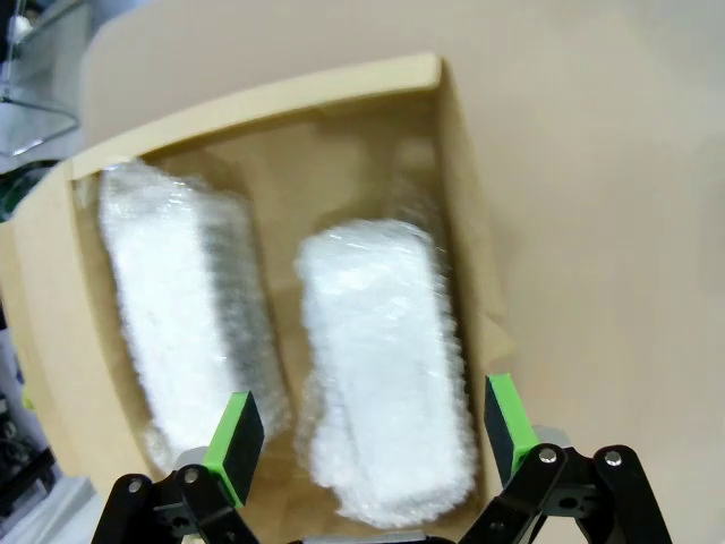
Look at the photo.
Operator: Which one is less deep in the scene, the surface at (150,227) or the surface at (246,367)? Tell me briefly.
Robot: The nearer one is the surface at (150,227).
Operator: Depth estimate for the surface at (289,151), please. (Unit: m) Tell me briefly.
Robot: Maybe 0.24 meters.
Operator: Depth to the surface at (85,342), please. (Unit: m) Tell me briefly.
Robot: It's roughly 0.19 meters from the lens.
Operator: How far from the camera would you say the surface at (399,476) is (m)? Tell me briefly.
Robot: Its depth is about 0.19 meters.
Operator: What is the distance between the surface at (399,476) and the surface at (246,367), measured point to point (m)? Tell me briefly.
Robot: Around 0.10 meters, point to point.
